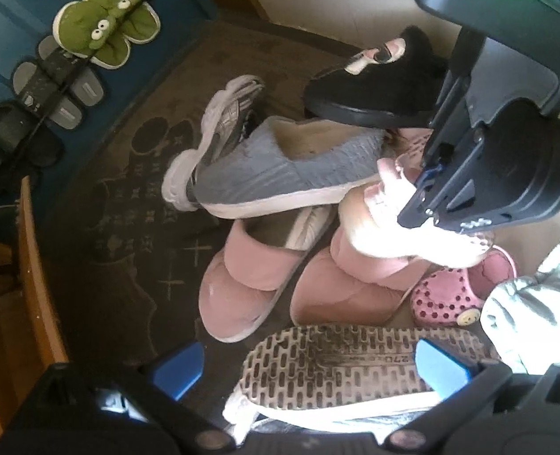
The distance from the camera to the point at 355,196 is 0.245 m.
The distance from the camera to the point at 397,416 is 0.258 m.
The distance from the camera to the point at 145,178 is 0.662 m.
